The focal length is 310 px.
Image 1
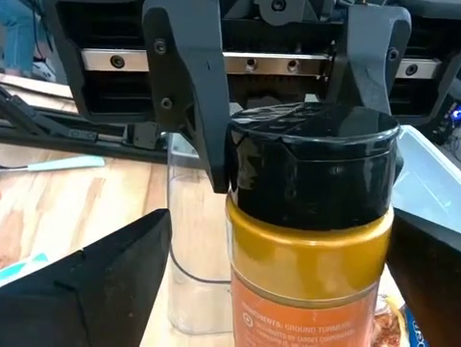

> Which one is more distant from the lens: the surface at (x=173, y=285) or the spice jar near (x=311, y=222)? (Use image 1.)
surface at (x=173, y=285)
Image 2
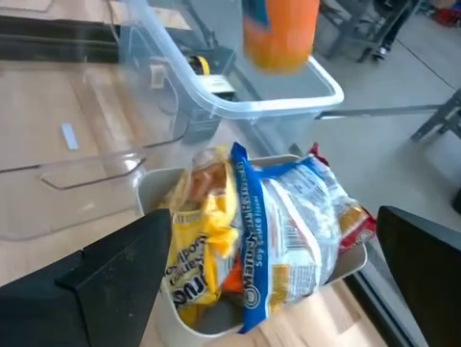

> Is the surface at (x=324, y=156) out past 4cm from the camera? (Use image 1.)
yes
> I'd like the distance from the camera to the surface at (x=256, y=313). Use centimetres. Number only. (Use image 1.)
8.7
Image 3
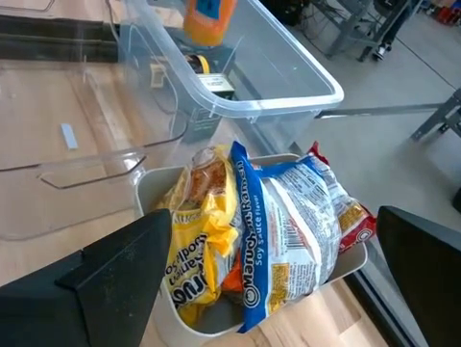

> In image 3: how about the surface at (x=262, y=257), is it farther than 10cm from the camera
yes
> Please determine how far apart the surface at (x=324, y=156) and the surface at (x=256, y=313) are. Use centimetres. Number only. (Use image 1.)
4.9
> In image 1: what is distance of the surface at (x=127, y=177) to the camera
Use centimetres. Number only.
44.1
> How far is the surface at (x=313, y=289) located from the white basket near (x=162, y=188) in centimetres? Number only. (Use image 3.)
14.8
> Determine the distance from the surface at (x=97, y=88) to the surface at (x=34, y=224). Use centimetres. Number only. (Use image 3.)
21.6
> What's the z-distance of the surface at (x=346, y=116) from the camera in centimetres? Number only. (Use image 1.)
7.9
